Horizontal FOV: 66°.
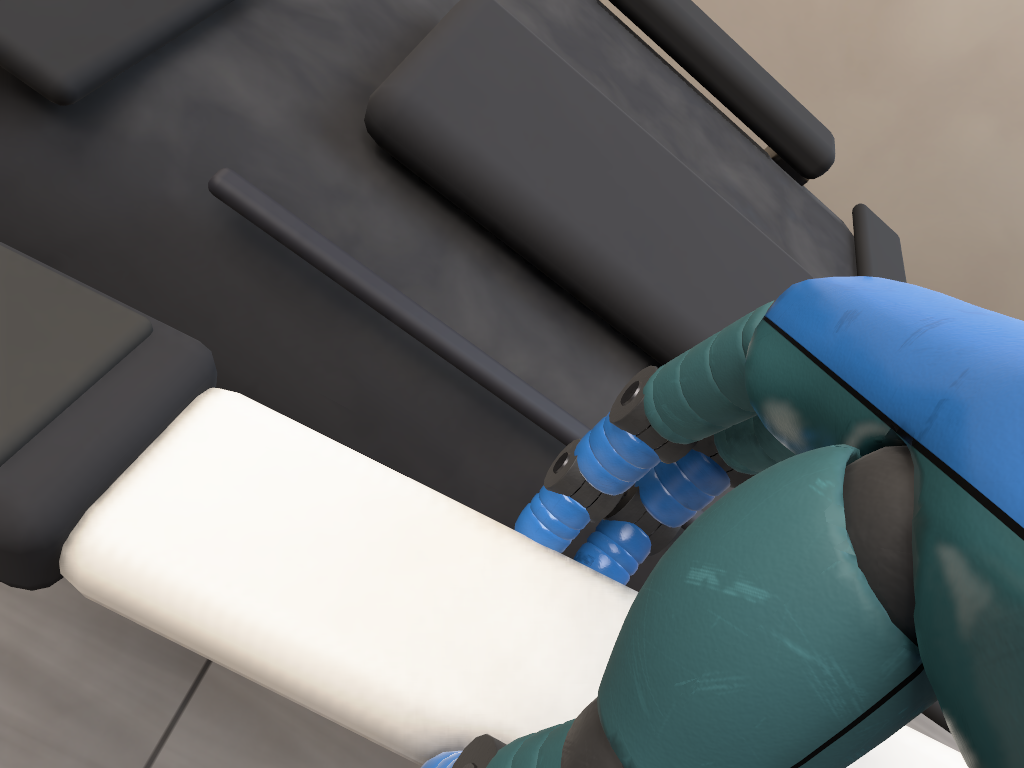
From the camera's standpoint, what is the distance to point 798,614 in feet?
0.257

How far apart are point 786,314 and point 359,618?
9.6 cm

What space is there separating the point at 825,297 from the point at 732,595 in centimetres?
5.3

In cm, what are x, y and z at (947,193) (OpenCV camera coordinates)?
(85.8, -37.5, 154.3)

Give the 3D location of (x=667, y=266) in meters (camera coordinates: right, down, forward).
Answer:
(0.071, -0.054, 0.360)

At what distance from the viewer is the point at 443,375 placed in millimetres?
298

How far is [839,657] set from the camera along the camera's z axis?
7.7 cm

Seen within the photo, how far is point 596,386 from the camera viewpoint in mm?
335

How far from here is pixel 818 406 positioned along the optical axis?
10.1cm

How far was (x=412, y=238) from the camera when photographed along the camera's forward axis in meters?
0.315

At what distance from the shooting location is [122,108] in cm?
26.9

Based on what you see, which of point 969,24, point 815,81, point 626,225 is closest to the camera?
point 626,225

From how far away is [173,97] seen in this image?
0.279m

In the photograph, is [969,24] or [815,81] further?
[815,81]

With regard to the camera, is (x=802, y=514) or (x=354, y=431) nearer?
(x=802, y=514)

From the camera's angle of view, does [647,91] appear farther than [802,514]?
Yes

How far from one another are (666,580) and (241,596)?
0.091 metres

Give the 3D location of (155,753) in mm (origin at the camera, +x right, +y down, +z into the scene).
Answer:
(-140, 145, 307)

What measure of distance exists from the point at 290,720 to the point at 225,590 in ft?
0.742

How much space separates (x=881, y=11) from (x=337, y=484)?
152.8cm

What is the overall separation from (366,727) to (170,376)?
0.276 ft

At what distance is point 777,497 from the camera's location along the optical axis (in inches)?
3.31

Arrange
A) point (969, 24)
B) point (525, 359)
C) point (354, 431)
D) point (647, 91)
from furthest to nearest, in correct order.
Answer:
point (969, 24), point (647, 91), point (525, 359), point (354, 431)
